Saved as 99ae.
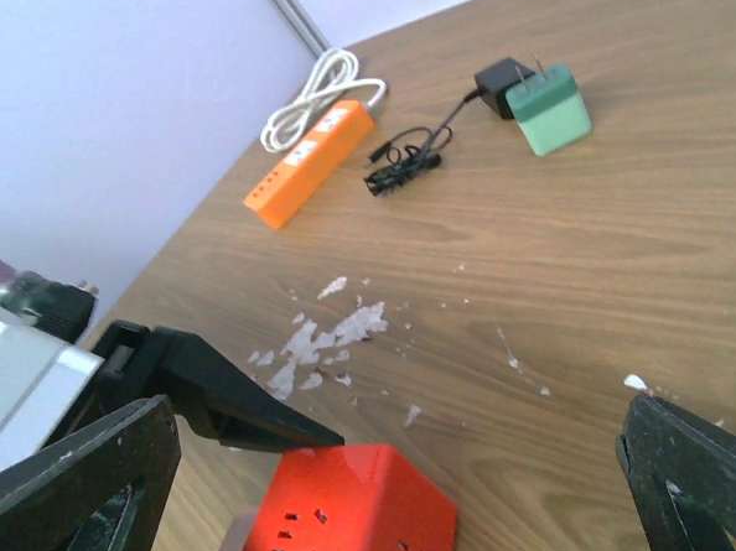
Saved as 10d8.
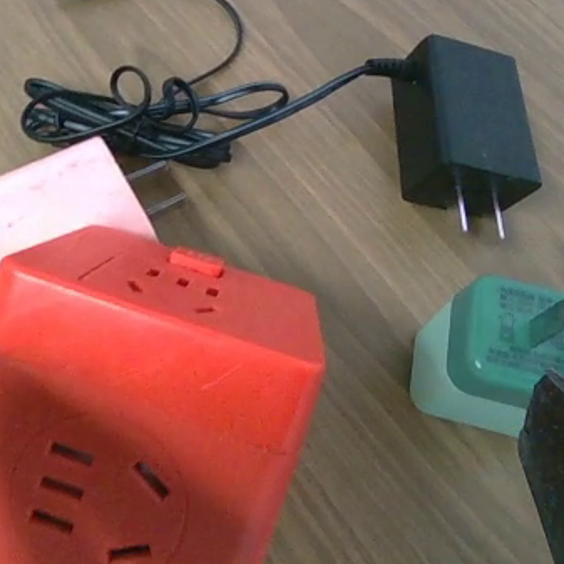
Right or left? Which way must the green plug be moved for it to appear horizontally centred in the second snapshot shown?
left
